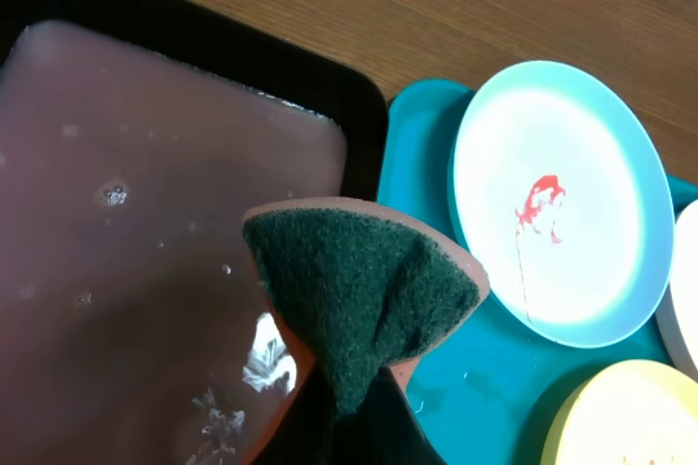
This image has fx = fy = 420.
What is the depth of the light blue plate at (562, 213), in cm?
27.9
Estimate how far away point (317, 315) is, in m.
0.076
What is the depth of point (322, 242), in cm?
7.6
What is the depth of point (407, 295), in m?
0.077
